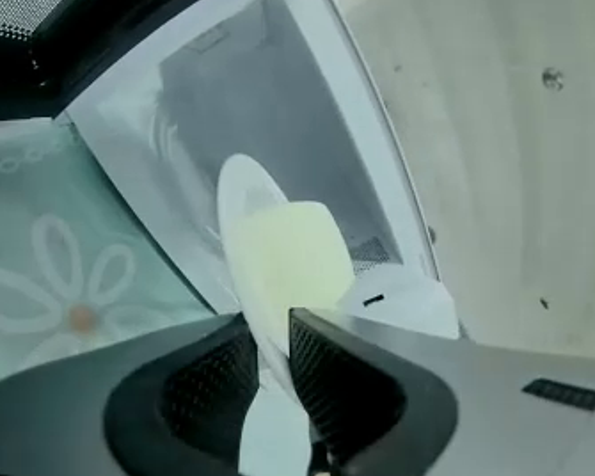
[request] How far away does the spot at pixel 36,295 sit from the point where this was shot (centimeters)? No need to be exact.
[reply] 13
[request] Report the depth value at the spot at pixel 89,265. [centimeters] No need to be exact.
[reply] 18
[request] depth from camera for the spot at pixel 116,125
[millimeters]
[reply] 188
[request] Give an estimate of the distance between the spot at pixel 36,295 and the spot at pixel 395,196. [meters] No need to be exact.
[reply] 0.28
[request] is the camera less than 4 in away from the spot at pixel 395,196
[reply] No
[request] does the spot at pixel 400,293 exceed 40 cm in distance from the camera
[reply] No
